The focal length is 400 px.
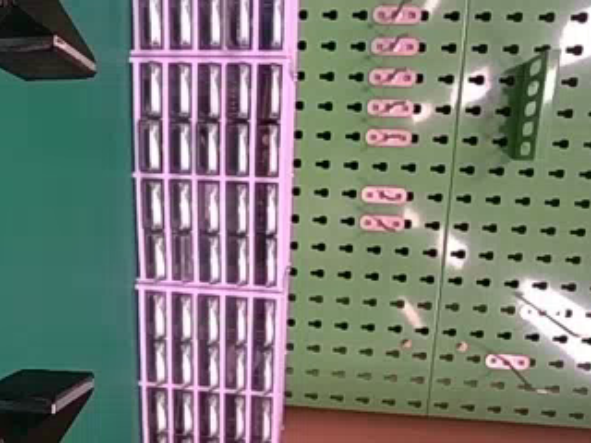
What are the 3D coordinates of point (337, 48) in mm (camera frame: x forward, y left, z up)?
(673, -70, 291)

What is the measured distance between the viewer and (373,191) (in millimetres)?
702

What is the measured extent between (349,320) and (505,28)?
561 millimetres

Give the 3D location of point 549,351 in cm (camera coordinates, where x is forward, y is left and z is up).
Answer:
(72.7, -46.3, -23.8)

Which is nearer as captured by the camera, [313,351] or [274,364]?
[274,364]

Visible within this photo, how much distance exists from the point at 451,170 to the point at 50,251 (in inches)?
24.08

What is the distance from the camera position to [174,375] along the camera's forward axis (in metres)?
0.63

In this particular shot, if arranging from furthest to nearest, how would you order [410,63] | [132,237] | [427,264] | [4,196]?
[427,264], [410,63], [132,237], [4,196]

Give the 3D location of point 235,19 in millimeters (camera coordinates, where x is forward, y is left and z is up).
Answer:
(535, 81, 272)

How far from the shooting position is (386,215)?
2.321 ft

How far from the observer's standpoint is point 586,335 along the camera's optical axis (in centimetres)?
71.8

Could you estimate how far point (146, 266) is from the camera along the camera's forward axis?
598mm

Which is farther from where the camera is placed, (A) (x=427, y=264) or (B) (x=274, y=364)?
(A) (x=427, y=264)

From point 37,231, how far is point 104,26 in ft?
0.90

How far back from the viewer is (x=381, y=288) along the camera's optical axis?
732mm

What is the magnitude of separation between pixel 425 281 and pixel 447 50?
15.74 inches

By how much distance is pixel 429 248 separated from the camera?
71.4cm

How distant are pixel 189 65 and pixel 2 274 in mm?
344

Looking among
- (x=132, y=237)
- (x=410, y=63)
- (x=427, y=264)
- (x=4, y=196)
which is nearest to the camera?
(x=4, y=196)

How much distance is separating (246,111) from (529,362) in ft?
2.20

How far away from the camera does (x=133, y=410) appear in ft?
2.04

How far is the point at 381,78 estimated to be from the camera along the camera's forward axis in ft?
2.22

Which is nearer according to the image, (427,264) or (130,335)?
(130,335)
